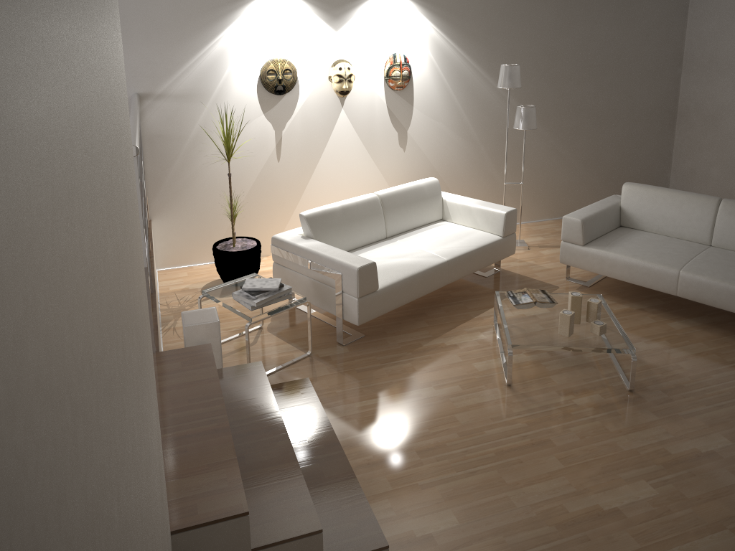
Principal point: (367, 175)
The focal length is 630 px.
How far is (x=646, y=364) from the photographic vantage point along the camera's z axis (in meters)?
3.81

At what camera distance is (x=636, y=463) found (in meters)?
2.96

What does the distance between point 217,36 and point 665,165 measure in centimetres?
499

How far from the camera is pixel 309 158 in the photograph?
5561 millimetres

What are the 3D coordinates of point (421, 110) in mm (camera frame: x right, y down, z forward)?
(502, -594, 5819)

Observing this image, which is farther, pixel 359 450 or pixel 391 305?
pixel 391 305

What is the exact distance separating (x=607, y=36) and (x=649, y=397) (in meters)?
3.96

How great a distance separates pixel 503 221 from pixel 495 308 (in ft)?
2.77

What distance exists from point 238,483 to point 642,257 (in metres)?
3.33

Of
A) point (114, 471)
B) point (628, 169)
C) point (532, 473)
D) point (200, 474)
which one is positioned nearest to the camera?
point (114, 471)

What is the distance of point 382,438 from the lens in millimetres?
3154

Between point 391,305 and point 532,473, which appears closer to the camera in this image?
point 532,473

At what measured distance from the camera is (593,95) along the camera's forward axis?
21.1ft

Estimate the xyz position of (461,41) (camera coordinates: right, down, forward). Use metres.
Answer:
(0.86, -1.23, 5.80)

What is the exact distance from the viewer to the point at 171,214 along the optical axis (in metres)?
5.26

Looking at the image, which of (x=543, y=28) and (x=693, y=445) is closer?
(x=693, y=445)

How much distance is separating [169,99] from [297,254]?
1796mm

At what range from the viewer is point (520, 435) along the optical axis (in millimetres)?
3161

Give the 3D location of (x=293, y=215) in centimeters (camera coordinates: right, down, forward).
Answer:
(-66, 36, 563)

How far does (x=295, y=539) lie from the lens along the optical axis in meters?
2.18

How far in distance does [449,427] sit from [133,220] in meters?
2.46

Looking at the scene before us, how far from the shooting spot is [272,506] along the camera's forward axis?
2312 mm

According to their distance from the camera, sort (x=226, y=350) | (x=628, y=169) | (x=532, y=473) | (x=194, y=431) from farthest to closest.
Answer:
1. (x=628, y=169)
2. (x=226, y=350)
3. (x=532, y=473)
4. (x=194, y=431)
